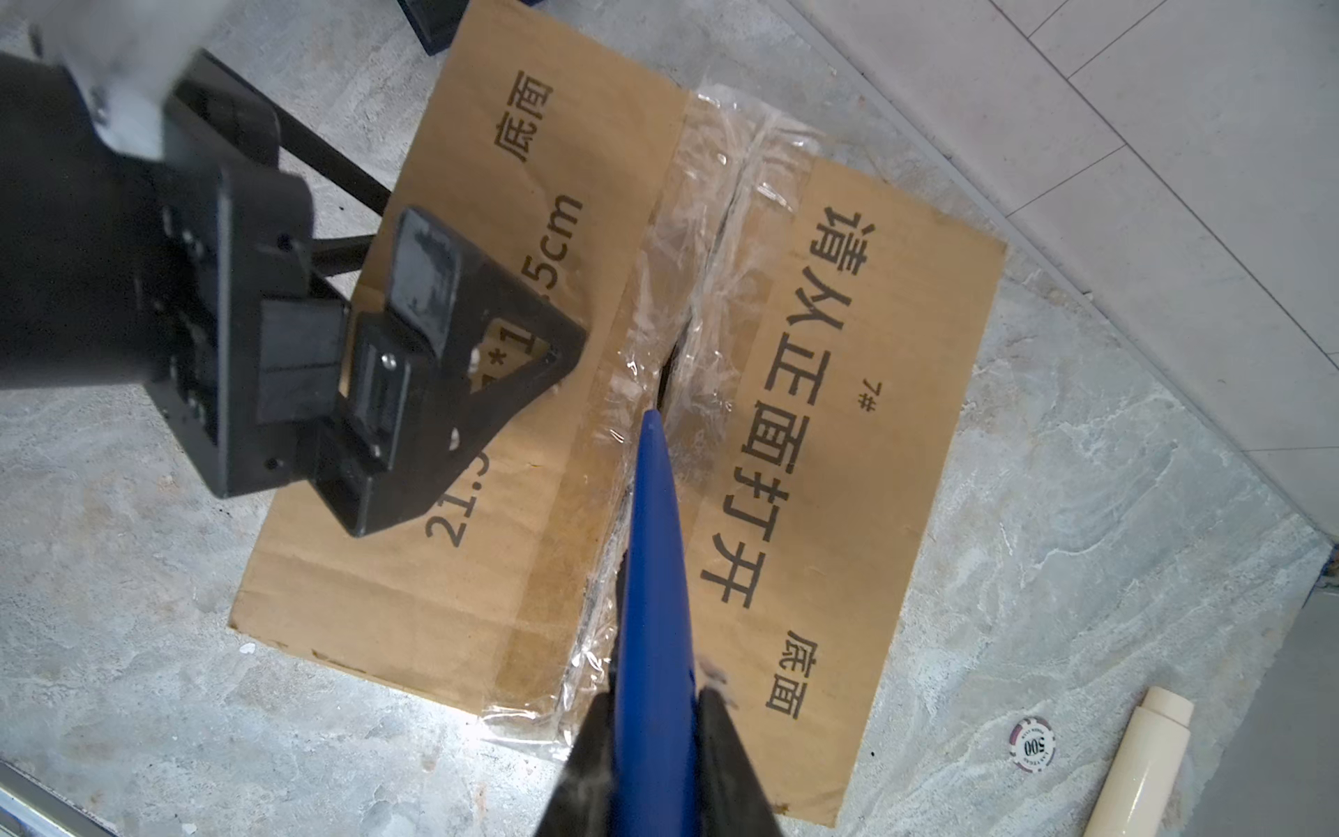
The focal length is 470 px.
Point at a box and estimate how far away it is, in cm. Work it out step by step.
Pixel: (833, 434)
Edge pixels: (525, 736), (761, 103)
Size in pixels = sqrt((761 - 525)^2 + (736 - 103)^2) = 676 px
Physical size ≈ 22.2 cm
Depth = focal length * physical size / size in pixels = 470 * 22.2 / 676 = 15.4 cm
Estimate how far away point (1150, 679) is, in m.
0.399
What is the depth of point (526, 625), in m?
0.159
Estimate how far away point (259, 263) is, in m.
0.082
